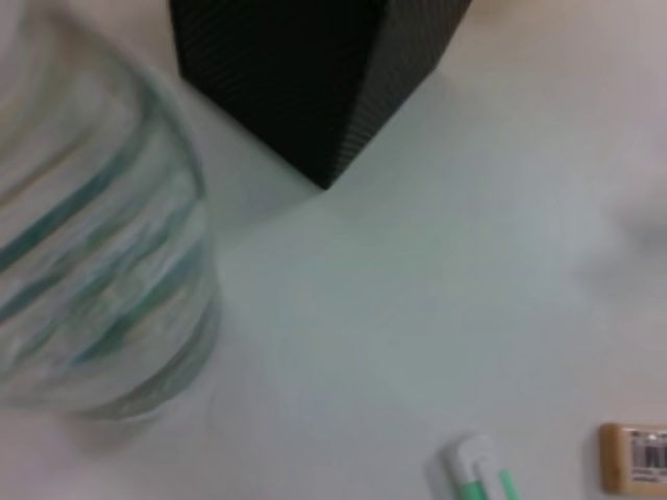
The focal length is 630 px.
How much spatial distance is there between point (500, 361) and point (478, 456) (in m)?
0.03

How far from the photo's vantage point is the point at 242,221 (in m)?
0.23

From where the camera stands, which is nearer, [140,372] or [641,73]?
[140,372]

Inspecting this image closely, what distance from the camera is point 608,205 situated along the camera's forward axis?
0.808 feet

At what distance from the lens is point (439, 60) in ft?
0.82

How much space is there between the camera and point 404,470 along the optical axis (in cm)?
20.9

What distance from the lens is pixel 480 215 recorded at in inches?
9.40

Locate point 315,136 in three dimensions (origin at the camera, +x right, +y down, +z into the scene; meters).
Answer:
(-0.004, -0.037, 0.205)

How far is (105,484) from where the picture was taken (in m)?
0.20

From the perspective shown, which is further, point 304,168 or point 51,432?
point 304,168

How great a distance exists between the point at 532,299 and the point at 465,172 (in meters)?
0.05

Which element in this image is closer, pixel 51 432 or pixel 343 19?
pixel 343 19

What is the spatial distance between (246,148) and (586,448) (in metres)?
0.16

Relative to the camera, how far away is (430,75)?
0.25m

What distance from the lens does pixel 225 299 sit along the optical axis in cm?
21.8

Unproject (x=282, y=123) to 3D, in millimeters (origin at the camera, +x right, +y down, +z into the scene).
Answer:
(-15, -43, 213)

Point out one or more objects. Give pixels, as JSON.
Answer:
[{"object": "bottle", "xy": [94, 260]}]

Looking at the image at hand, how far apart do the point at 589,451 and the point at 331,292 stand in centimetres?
10.3
